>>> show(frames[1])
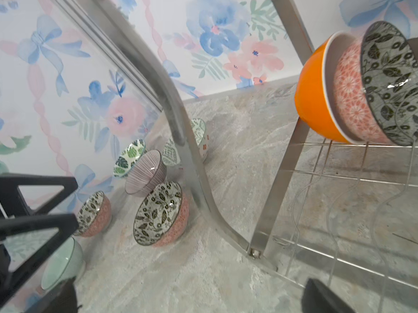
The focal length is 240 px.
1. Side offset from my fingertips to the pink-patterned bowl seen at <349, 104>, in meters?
right: 0.153
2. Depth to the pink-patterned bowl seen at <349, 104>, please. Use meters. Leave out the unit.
0.226
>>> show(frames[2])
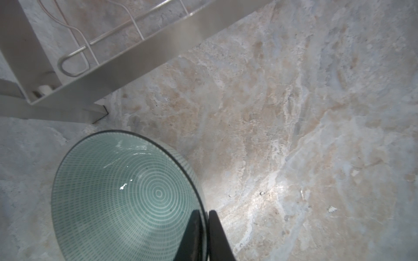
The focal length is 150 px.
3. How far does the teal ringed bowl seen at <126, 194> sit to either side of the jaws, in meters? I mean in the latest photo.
left: 0.070
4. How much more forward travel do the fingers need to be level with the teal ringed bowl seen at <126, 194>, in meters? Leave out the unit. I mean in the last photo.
0.035
